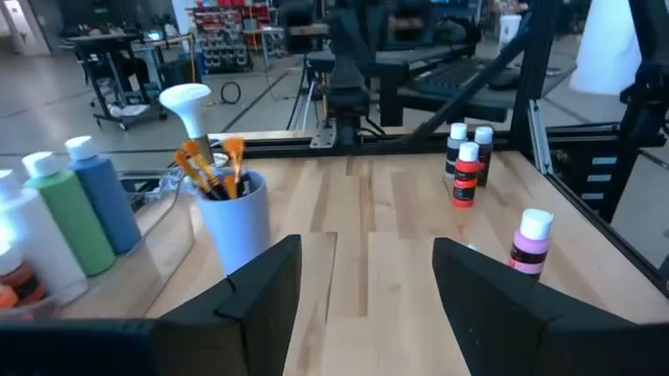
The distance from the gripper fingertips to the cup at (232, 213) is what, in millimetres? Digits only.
266
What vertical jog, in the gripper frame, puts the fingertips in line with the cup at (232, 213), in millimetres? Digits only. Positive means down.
85
